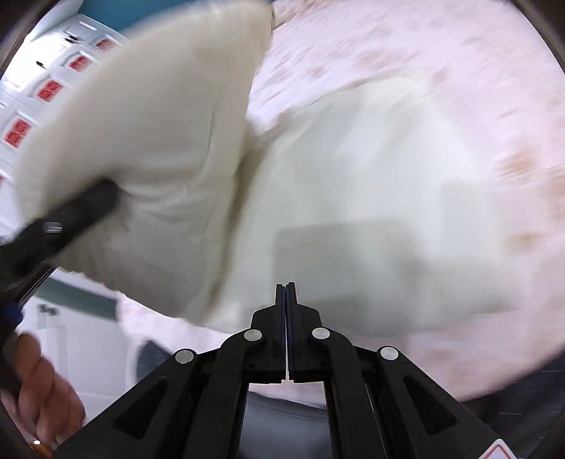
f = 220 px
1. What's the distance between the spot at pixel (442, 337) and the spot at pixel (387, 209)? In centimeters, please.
It's about 11.9 cm.
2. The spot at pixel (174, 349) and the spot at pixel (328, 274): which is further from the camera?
My answer is the spot at pixel (174, 349).
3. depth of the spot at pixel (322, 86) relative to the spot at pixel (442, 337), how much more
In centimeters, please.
Roughly 19.9 cm farther from the camera.
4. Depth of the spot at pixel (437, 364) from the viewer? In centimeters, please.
Depth: 11.5 cm.
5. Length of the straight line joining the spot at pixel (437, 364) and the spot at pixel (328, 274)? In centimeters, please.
I get 12.7 cm.
